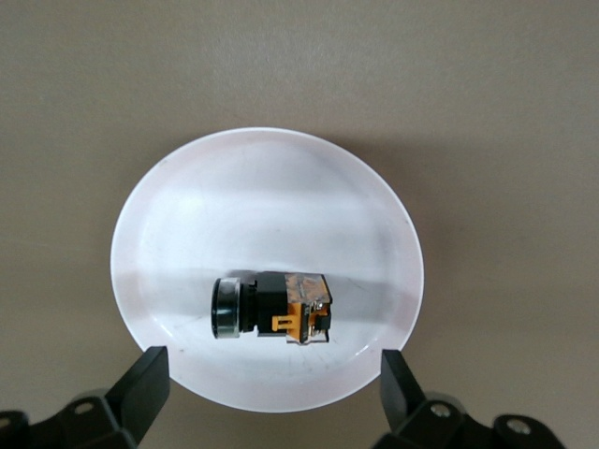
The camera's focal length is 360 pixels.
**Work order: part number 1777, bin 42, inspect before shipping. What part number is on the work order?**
1777

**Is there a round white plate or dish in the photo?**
Yes, there is.

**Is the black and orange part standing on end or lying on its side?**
Lying on its side.

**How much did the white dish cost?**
The photo can't show that.

**Determine the left-right offset of the switch at [272, 307] from the fingertips.**
Left: 5 mm.

**What's the along-axis gap between the gripper tips and the switch at [272, 307]?**
37 mm.

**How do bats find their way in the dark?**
Many bats make high-pitched sounds and listen for the echoes.

